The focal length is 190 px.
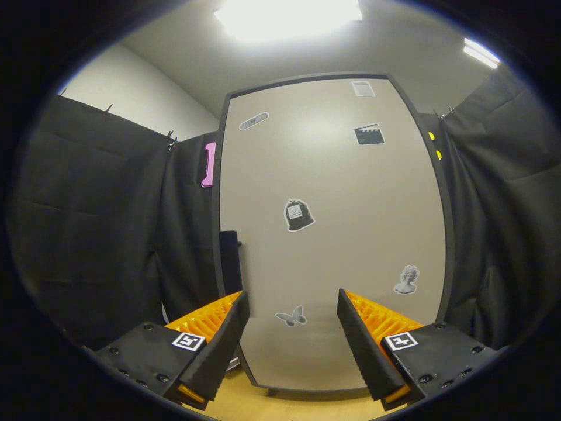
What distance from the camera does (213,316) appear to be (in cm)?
10.3

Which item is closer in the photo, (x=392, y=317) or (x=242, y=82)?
(x=392, y=317)

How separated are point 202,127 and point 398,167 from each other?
2.376 m

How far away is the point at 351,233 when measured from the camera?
212 millimetres

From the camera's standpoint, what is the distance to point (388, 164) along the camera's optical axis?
8.30 inches

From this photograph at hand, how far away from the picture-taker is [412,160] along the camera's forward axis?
0.202 meters

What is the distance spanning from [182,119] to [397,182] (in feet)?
7.172

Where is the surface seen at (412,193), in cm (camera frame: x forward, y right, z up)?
(19.6, 17.0, 2.6)

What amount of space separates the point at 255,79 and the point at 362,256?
2132 millimetres

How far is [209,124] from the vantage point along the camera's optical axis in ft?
6.764

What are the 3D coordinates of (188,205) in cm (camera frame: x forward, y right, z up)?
(52.3, -28.3, 1.8)

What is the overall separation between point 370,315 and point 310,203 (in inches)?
6.43

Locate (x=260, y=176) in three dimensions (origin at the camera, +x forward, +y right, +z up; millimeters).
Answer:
(253, -28, 54)

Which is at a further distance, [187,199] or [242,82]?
[242,82]

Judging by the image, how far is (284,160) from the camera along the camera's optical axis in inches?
9.77

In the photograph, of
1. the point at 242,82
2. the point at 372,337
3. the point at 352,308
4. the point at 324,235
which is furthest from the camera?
the point at 242,82

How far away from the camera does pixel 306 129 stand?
0.814 feet

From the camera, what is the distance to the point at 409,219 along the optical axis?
19.3 cm

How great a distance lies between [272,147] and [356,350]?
10.91 inches

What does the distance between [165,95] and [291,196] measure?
2027 millimetres

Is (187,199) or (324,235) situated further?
(187,199)

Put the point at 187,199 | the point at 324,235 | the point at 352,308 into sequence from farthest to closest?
the point at 187,199 > the point at 324,235 > the point at 352,308

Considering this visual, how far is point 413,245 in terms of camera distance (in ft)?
0.611
